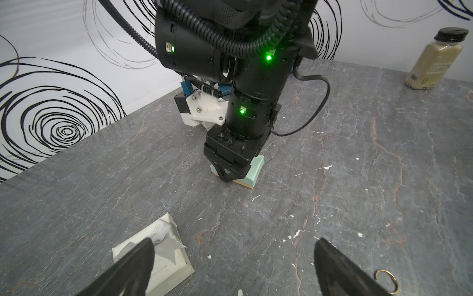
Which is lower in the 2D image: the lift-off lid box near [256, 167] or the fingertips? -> The fingertips
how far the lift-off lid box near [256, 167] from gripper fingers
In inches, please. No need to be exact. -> 7 in
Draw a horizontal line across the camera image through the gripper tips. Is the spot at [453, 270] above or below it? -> Below
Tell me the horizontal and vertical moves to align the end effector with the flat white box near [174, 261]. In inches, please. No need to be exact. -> 3 in to the left, then 4 in down
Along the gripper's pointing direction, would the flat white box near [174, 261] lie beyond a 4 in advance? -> Nope
